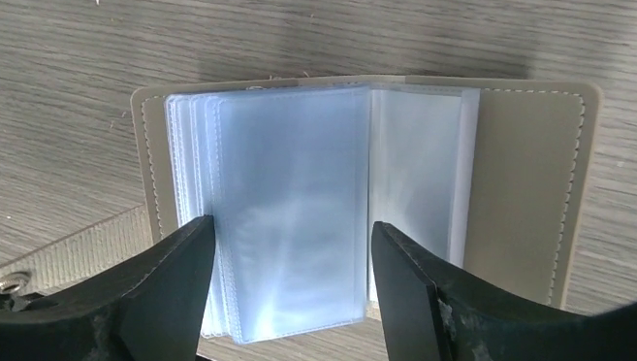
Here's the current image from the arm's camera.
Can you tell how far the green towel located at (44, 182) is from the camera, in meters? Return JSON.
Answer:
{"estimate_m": null}
How far away from the viewer does the pale blue pockets located at (292, 191) sit, in meters? Return JSON.
Answer:
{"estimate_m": 0.146}
